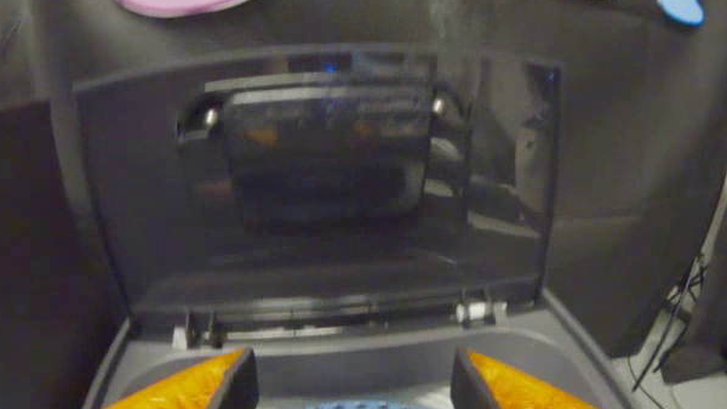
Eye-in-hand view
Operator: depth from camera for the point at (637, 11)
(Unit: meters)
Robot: about 0.431 m
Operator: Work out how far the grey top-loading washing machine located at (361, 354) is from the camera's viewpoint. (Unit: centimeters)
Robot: about 26.6 cm
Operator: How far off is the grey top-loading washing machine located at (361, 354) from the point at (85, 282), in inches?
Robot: about 8.8 in
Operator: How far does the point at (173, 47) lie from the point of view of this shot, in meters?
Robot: about 0.407 m
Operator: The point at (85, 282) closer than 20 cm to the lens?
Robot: no
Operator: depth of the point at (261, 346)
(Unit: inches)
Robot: about 10.5 in
